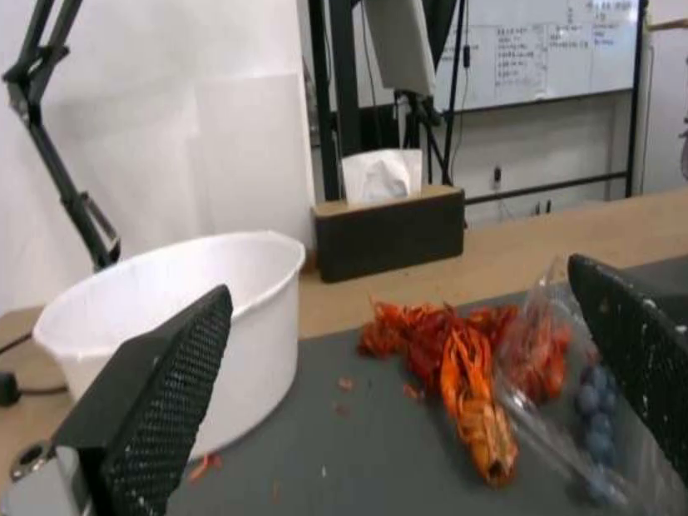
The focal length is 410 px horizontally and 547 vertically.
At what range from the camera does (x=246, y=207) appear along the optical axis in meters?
0.634

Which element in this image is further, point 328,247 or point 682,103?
point 682,103

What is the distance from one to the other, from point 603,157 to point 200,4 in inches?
129.87

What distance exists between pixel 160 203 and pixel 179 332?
2.034 ft

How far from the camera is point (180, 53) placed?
61.4cm

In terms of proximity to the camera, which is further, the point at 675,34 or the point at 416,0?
the point at 675,34

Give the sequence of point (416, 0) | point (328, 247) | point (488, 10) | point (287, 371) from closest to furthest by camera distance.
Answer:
point (287, 371), point (328, 247), point (416, 0), point (488, 10)

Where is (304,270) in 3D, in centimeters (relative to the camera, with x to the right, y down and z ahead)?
(-6.1, 1.6, 65.1)

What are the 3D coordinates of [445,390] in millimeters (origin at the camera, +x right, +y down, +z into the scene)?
(82, 80, 324)

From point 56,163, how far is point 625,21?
10.654ft

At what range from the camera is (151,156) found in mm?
639

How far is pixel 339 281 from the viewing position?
60.4 centimetres

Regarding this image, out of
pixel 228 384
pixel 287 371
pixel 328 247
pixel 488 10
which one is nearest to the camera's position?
pixel 228 384

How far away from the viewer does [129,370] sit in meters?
0.086

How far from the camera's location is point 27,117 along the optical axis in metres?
0.535

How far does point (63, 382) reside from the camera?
1.517 feet

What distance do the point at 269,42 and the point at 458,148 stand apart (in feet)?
7.789

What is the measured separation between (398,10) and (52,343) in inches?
45.57

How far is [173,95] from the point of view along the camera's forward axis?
625mm

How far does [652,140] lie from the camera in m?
2.747

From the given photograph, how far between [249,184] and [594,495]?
0.521 meters

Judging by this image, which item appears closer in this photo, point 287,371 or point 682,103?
point 287,371

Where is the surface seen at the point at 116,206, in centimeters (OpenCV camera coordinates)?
(-35.5, -6.0, 64.8)
